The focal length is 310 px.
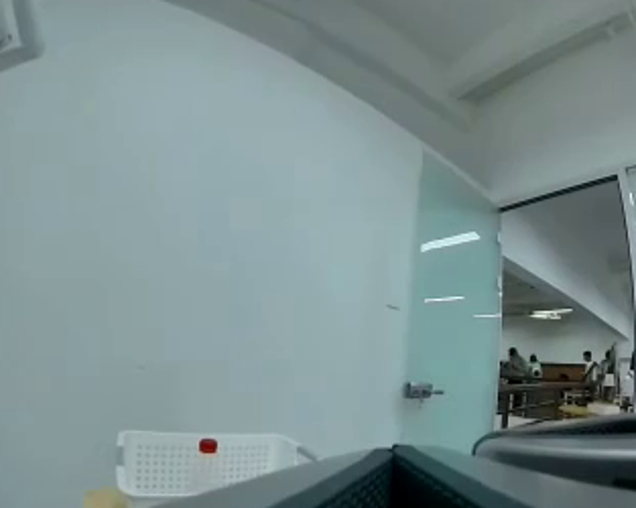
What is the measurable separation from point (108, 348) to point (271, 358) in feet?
1.864

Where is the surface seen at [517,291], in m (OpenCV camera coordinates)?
(2.614, 0.455, 3.472)

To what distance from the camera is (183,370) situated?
100.5cm

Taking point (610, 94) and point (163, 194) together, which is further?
point (610, 94)

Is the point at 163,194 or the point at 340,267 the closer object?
the point at 163,194

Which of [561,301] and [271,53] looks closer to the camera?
[271,53]

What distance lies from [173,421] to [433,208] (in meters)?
1.617

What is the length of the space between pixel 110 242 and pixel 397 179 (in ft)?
4.476

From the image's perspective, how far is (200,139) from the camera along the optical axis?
46.75 inches

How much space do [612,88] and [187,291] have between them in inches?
110.15

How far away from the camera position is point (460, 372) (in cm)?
156.5

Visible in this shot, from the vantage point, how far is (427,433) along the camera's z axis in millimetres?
1370

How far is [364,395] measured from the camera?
4.310 feet

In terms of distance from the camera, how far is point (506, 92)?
2.242m

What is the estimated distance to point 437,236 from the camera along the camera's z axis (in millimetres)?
1670

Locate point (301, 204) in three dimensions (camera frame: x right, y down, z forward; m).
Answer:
(-0.073, -0.216, 1.354)

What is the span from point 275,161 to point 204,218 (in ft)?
1.288

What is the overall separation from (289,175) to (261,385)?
0.865 m

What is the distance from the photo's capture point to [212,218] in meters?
1.161

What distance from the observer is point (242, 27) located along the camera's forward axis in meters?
1.527

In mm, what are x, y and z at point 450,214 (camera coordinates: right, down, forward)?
(792, -259, 1755)

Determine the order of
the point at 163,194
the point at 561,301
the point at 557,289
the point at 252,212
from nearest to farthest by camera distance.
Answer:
the point at 163,194
the point at 252,212
the point at 557,289
the point at 561,301

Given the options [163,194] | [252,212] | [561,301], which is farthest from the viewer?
[561,301]
